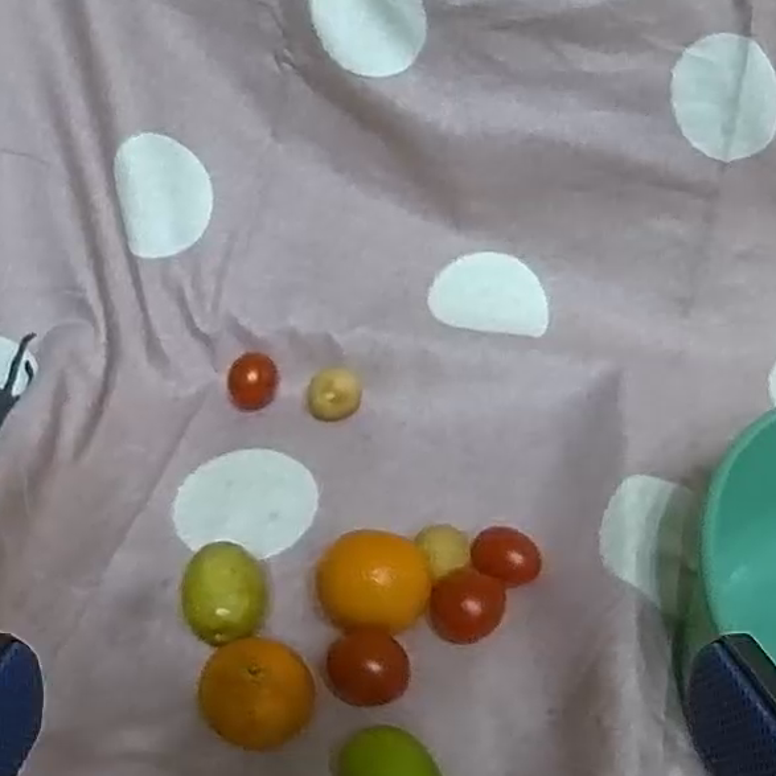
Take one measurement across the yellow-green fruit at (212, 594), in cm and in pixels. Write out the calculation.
Physical span ≈ 3.5 cm
Endpoints: (180, 598), (267, 590)
Span in the image = √((267 - 180)² + (598 - 590)²) = 87 px
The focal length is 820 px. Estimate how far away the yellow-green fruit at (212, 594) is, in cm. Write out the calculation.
Distance from the camera = focal length × physical span / span in the image = 820 × 3.5 / 87 = 33.0 cm
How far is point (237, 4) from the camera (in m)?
0.420
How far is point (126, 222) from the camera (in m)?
0.431
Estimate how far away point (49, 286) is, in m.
0.423
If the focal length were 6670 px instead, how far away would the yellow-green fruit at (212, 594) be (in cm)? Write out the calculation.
Distance from the camera = focal length × physical span / span in the image = 6670 × 3.5 / 87 = 268.3 cm
